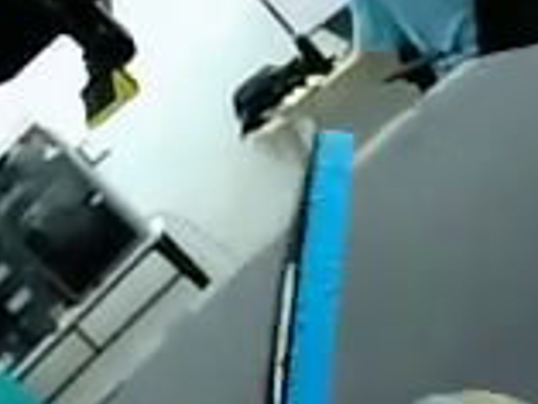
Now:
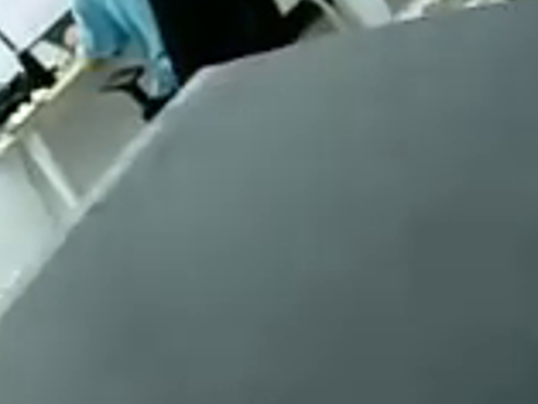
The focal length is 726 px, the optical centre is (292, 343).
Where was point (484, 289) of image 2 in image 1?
out of view
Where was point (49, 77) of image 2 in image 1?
[326, 64]
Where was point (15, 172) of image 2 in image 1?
[284, 153]
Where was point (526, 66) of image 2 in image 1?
out of view
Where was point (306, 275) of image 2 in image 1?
[520, 254]
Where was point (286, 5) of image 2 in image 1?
out of view
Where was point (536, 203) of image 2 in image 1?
out of view
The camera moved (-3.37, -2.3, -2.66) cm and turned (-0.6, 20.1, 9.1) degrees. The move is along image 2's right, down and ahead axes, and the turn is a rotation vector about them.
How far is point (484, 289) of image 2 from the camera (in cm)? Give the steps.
In image 1: out of view, so can't triangulate
Depth by eye ≈ 34.4 cm
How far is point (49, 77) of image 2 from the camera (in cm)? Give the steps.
In image 1: (326, 64)
Lens distortion: too large to triangulate
Depth by eye ≈ 255.3 cm
